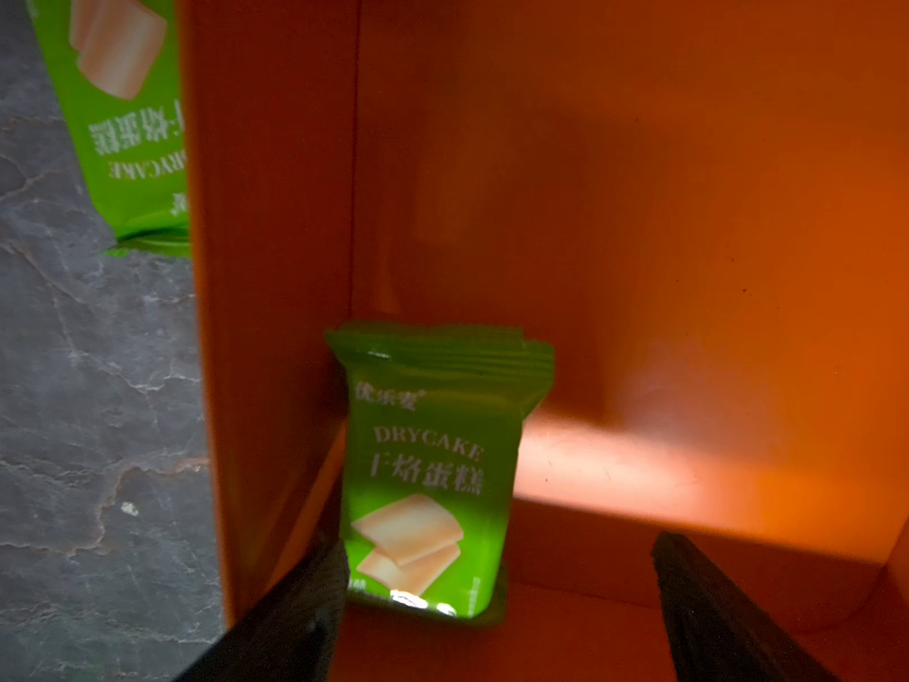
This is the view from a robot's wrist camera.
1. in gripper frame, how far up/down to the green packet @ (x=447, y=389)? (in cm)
The gripper's vertical error to the green packet @ (x=447, y=389), expressed in its own frame, is 4 centimeters up.
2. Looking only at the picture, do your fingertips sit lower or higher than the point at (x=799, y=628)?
In the picture, the fingertips appear higher than the point at (x=799, y=628).
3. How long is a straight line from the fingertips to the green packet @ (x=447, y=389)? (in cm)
The fingertips are 4 centimeters from the green packet @ (x=447, y=389).
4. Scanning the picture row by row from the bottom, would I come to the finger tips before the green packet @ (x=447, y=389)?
Yes.
